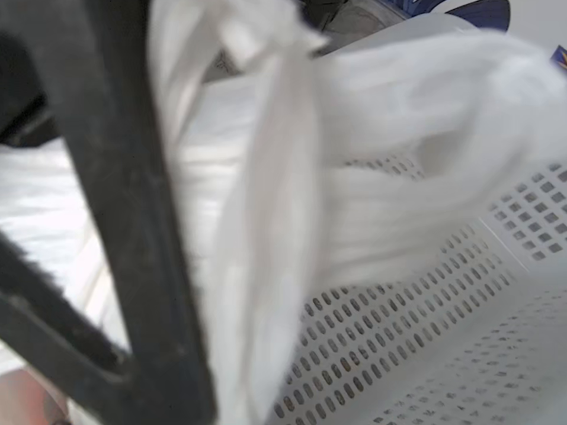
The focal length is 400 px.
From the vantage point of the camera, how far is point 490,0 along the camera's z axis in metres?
0.57

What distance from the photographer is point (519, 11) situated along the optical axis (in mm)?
562

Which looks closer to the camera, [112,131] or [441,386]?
[112,131]

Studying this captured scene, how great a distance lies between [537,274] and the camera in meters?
0.44

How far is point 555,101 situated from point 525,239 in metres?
0.39

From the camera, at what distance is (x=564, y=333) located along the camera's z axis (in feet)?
1.15

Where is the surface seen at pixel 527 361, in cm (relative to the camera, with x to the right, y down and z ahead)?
(15.7, 9.6, 33.5)

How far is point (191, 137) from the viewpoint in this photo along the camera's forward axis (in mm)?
61

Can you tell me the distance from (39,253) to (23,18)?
0.04 meters

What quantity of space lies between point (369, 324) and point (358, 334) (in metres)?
0.02

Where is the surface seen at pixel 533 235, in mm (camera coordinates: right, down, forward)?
(211, 20, 443)

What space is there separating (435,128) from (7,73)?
7.8 centimetres

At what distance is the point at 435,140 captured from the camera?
9.4cm

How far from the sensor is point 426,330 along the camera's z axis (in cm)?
39.7

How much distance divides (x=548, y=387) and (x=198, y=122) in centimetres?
30.6

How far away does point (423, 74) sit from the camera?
88mm

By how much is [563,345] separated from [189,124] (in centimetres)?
34.8

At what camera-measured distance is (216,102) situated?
6.3 cm

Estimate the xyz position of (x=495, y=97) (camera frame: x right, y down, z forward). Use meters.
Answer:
(0.039, -0.021, 0.094)

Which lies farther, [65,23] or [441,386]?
[441,386]

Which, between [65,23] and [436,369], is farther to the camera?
[436,369]
